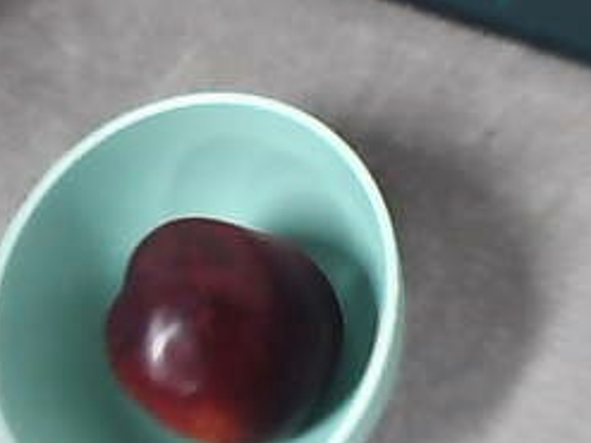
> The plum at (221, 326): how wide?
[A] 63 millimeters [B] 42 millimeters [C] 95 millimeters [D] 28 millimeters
A
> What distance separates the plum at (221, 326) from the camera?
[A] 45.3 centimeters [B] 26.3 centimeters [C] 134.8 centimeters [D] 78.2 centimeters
B
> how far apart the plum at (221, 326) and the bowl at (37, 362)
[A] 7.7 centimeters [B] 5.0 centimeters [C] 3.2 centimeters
A
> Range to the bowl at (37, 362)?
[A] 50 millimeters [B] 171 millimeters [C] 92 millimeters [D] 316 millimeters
D
